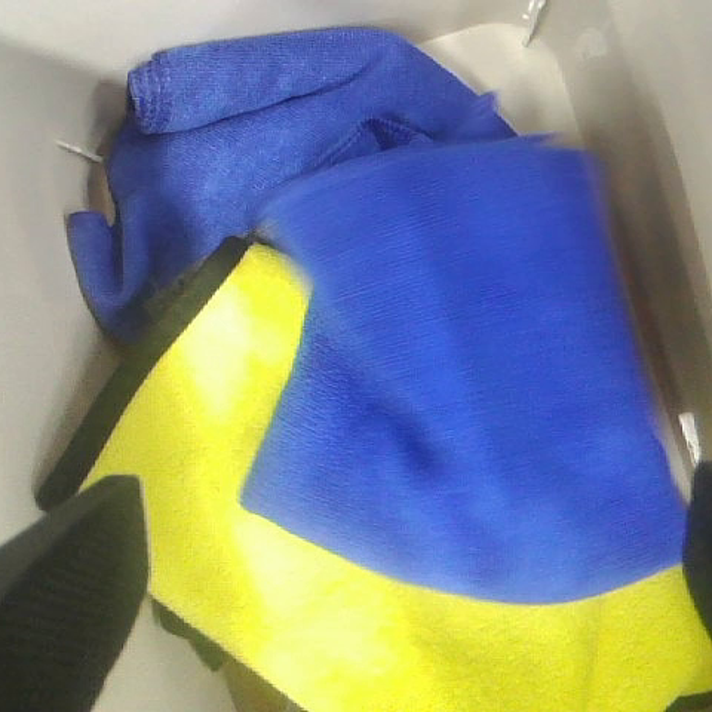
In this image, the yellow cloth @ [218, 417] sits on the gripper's left.
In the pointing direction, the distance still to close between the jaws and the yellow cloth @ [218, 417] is 5.4 inches.
